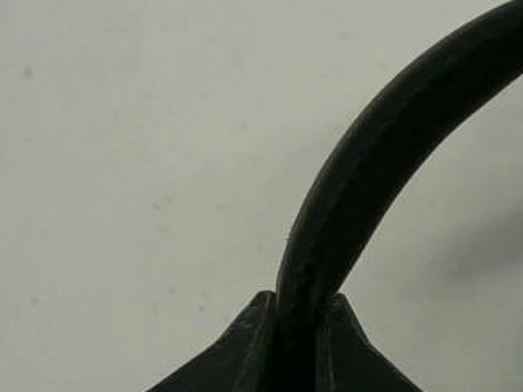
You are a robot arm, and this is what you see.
1. What is the depth separation between the thin curved headband at (401, 117) and the spot at pixel (74, 224), the farther of the two (metres)?
Approx. 0.236 meters
2. What is the depth separation between the spot at pixel (455, 221) and the spot at pixel (59, 313), the farther of the two (metres)?
Approx. 0.082 meters
3. What is the depth separation between the spot at pixel (333, 209) and the spot at pixel (132, 145), the farther of the two (metres)?
Approx. 0.226 meters
4. Quick check: how far is the thin curved headband at (401, 117) from the spot at pixel (74, 224) (metres)?
Approx. 0.268 meters
5. What's the distance to the spot at pixel (331, 99) from the camera position (metres)?
Approx. 0.296 meters
